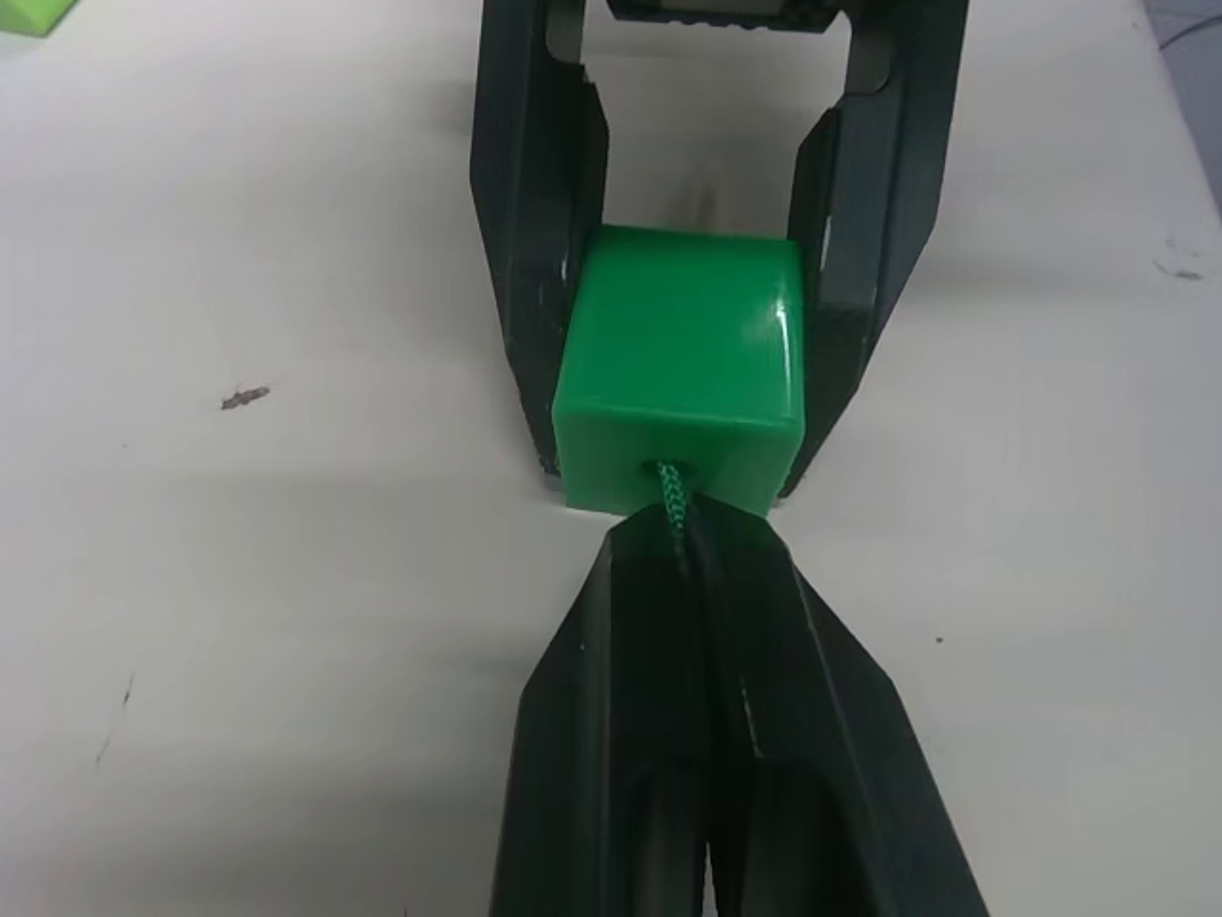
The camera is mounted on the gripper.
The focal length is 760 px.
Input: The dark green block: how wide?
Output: ~2.9 cm.
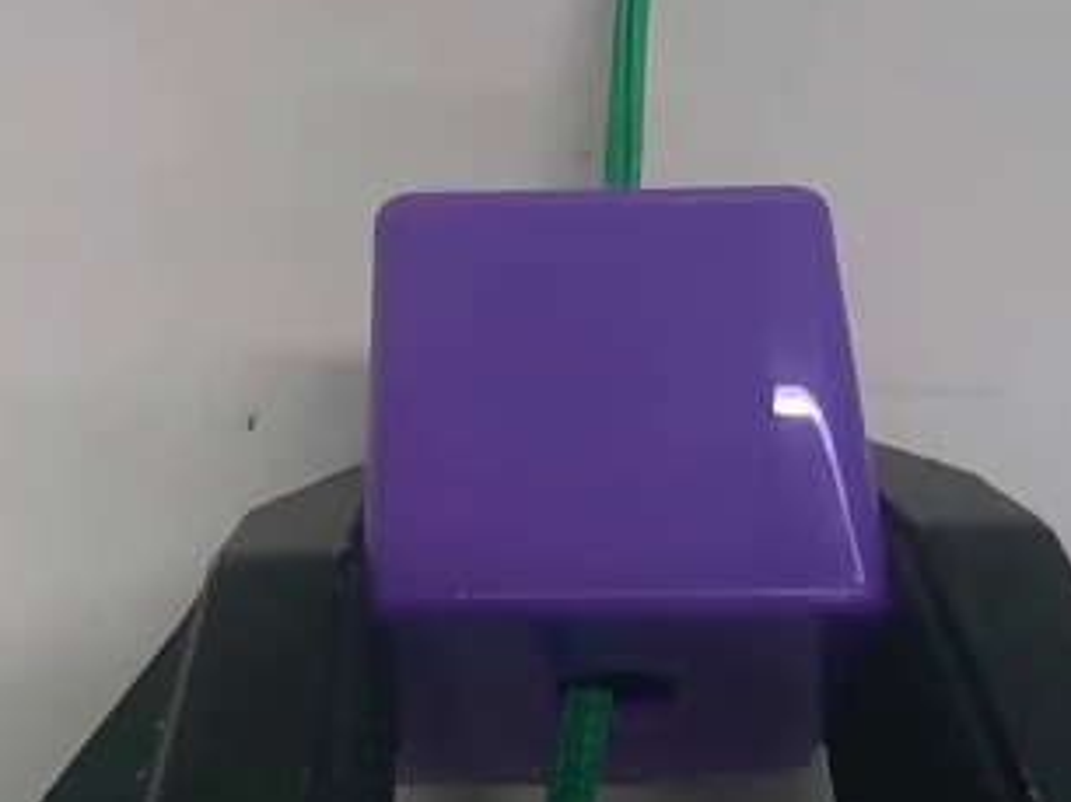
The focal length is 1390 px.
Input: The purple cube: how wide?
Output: ~2.8 cm.
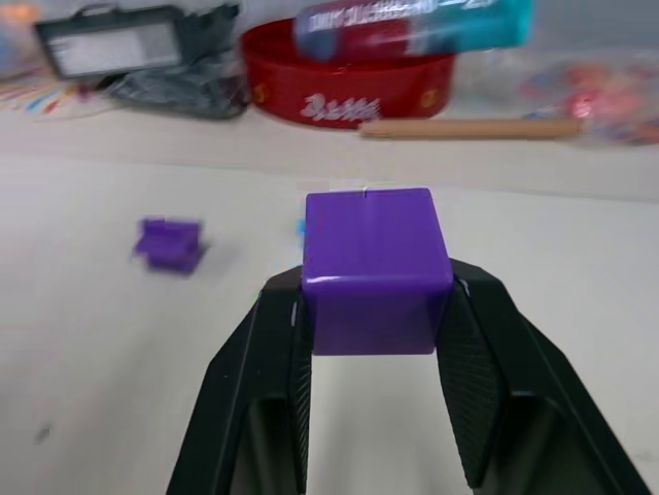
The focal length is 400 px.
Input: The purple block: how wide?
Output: ~2.9 cm.
